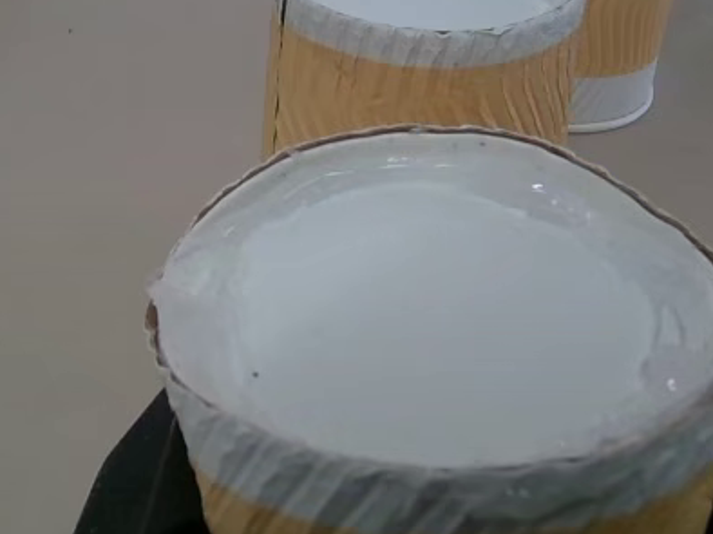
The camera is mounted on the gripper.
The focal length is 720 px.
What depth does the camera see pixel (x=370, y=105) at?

10.8 cm

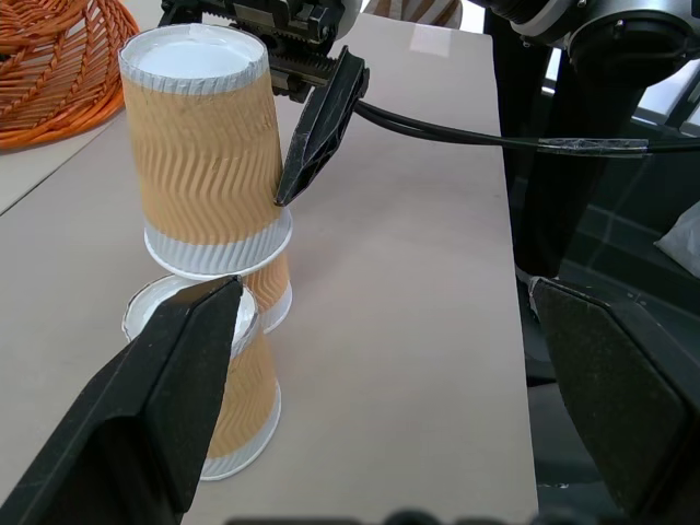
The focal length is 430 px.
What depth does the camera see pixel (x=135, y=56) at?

14.0 cm

